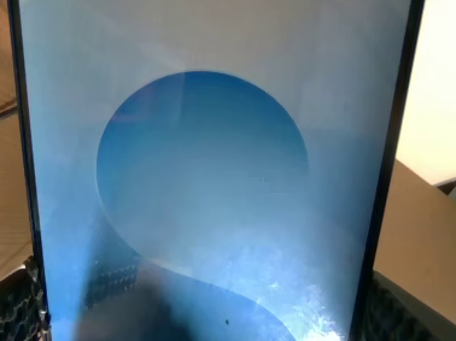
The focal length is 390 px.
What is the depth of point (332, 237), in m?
0.08
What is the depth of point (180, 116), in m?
0.08
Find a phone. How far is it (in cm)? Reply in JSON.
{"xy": [215, 51], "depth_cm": 7.2}
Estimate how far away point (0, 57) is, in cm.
23.8
